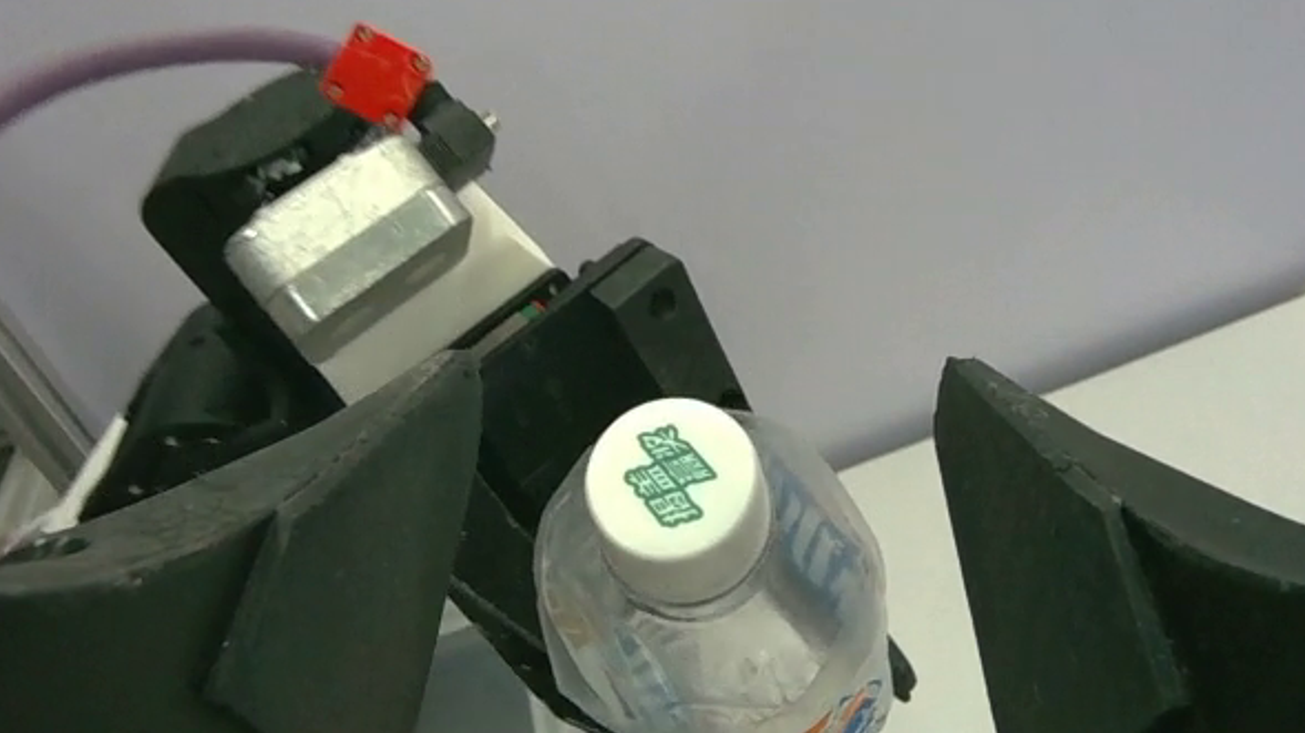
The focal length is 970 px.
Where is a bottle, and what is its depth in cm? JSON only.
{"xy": [707, 554], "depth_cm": 15.3}
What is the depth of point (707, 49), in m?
0.61
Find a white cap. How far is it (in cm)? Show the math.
Pixel: (674, 492)
Edges: (646, 403), (711, 596)
Span in the image = sqrt((711 - 646)**2 + (596 - 403)**2) = 204 px
Real span ~ 3.3 cm
Depth = focal length * real span / span in the image = 970 * 3.3 / 204 = 15.7 cm
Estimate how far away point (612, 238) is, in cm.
66.4
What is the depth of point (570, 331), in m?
0.23
